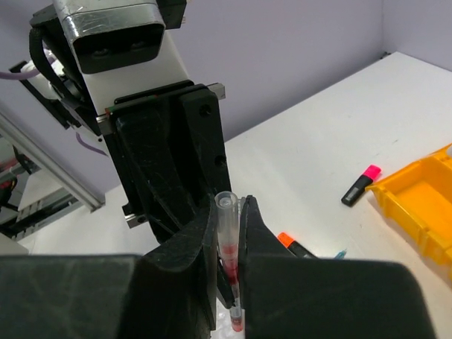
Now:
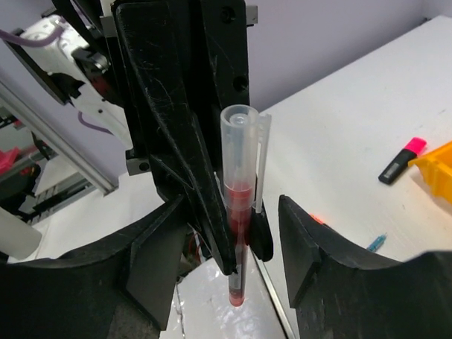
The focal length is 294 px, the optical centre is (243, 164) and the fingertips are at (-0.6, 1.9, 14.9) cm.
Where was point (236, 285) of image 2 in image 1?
[237, 314]
